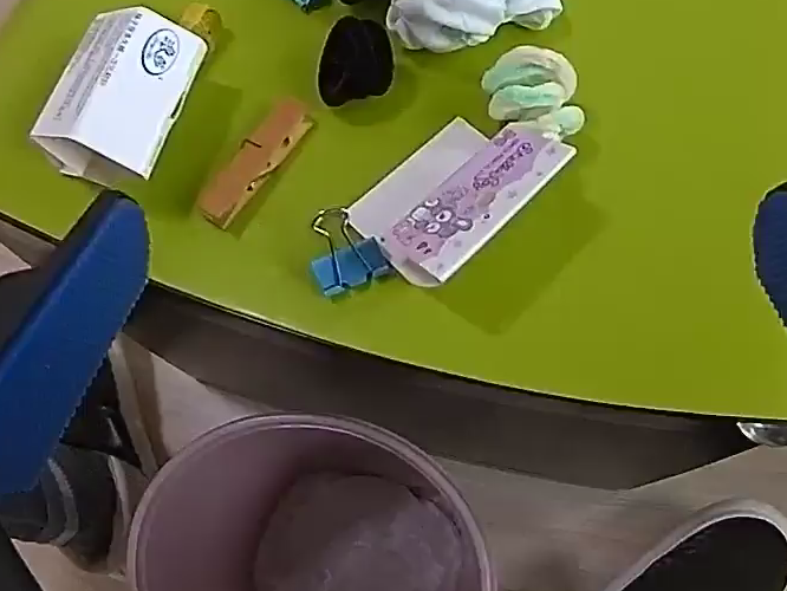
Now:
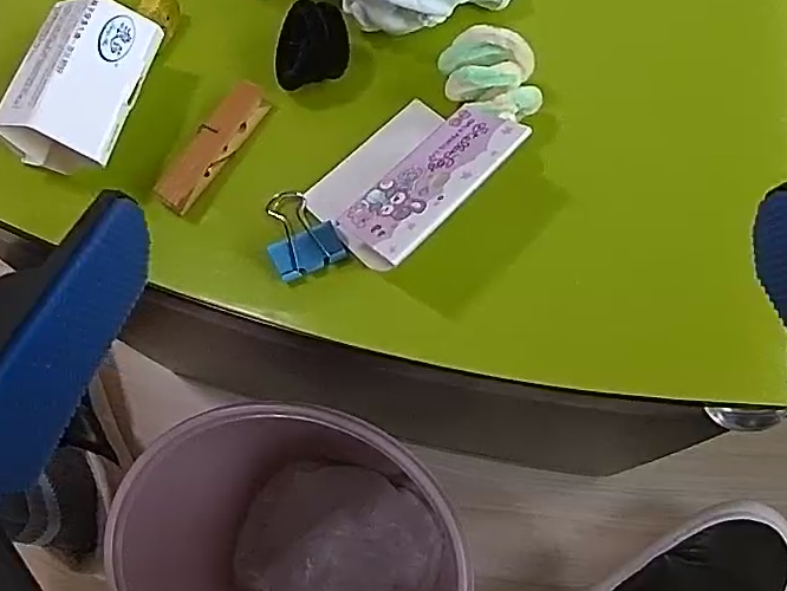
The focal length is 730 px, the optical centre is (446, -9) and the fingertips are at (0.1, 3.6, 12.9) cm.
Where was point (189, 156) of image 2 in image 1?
[232, 170]
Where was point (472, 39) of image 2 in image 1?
[516, 59]
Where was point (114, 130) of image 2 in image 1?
[157, 143]
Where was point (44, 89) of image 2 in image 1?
[87, 101]
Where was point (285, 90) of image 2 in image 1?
[328, 106]
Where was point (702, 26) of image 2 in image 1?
[738, 50]
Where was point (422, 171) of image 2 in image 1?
[467, 190]
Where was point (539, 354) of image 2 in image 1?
[575, 370]
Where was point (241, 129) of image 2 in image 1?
[284, 144]
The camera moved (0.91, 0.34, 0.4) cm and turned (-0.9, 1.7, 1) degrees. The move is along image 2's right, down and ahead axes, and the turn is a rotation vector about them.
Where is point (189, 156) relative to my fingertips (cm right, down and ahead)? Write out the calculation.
Same point in image 1: (232, 170)
Lens distortion: too large to triangulate
Depth by eye ≈ 26.5 cm
Right of the camera ≈ -9.9 cm
Down from the camera ≈ 6.4 cm
Offset = (right, down, depth) - fingertips = (-9.9, 6.4, 26.5) - (0.1, 3.6, 12.9) = (-10.0, 2.8, 13.6) cm
Would closing now pinch that exact spot? no
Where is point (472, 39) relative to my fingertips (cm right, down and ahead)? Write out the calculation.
Same point in image 1: (516, 59)
Lens distortion: small
With the camera's turn undone = (516, 59) rotated by (0.9, -1.7, -1) degrees = (495, 46)
Parallax in x = 495 - 472 = 23 px
Pixels from centre = 495 - 446 = 49 px
Depth = (focal length · move right - pixels from centre · move ahead) / parallax = (730 · 0.91 - 49 · 0.4) / 23 = (664.3 - 19.6) / 23 = 644.7 / 23 = 28.0 cm
Right of the camera = (x - centre x) · depth / focal length = (472 - 446) · 28.0 / 730 = 1.0 cm
Down from the camera = (y - centre y) · depth / focal length = (39 - (-9)) · 28.0 / 730 = 1.8 cm
Offset = (right, down, depth) - fingertips = (1.0, 1.8, 28.0) - (0.1, 3.6, 12.9) = (0.9, -1.8, 15.1) cm
Would closing now pinch that exact spot? no
